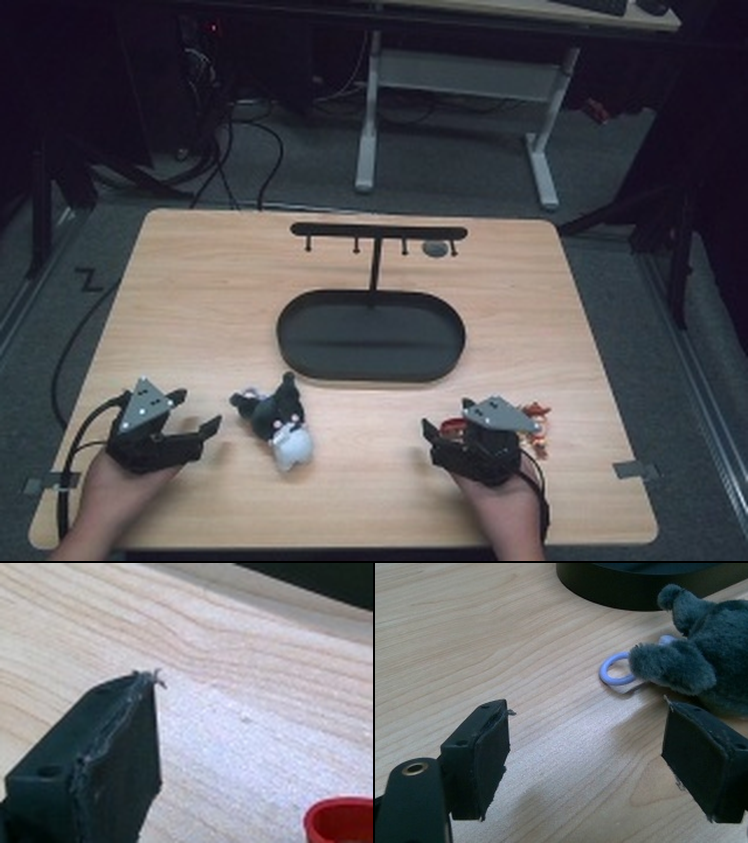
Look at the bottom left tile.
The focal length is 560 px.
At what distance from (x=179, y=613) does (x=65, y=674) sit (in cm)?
3.8

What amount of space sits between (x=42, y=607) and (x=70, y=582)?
0.013 metres

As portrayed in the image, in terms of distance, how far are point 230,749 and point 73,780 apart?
3.11 inches

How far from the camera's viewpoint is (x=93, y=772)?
0.072m

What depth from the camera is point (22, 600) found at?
7.48 inches

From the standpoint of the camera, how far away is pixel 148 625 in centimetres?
17.5

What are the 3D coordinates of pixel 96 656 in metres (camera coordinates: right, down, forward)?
(-0.025, -0.014, 0.171)

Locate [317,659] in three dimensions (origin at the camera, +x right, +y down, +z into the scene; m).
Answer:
(0.038, -0.013, 0.157)

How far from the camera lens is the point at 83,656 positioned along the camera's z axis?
0.563ft

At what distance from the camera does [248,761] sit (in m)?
0.141

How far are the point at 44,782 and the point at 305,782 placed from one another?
8.1 centimetres

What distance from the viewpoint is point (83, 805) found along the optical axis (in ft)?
0.227

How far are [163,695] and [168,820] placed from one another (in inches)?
1.49

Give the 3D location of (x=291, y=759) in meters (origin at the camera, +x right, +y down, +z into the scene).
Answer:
(0.027, 0.014, 0.139)

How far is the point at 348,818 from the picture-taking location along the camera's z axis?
0.116 m

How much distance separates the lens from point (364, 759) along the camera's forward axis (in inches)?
5.34

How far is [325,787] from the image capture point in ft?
0.436
